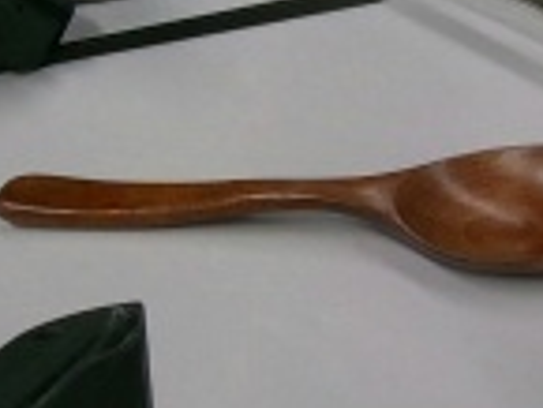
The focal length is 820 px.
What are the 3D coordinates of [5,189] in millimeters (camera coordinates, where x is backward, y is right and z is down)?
(-255, -73, -3)

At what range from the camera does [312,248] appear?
0.212 m

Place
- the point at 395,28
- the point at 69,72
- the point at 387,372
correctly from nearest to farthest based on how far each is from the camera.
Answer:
the point at 387,372 < the point at 395,28 < the point at 69,72

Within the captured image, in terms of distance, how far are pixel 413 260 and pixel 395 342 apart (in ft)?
0.084

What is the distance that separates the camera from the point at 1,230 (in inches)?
9.97

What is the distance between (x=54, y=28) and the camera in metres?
0.308

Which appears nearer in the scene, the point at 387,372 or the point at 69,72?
the point at 387,372

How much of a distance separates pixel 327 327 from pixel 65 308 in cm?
7.1

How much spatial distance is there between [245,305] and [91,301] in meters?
0.042

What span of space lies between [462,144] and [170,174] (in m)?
0.086

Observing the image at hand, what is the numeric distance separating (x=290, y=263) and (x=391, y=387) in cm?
4.9

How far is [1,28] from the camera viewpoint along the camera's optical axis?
0.308m

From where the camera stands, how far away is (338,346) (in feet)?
0.610

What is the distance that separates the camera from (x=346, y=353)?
0.183 m

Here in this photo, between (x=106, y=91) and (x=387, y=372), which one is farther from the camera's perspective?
(x=106, y=91)

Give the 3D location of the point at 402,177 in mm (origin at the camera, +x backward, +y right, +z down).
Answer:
(-203, 33, -7)

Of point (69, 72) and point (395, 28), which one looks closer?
point (395, 28)

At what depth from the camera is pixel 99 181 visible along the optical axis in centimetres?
24.7

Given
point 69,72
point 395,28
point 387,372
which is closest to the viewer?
point 387,372

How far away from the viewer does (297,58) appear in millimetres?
283

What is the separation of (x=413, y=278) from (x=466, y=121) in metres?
0.062

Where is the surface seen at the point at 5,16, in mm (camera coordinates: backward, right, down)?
(-305, -86, -62)

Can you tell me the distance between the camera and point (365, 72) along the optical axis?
0.871 feet
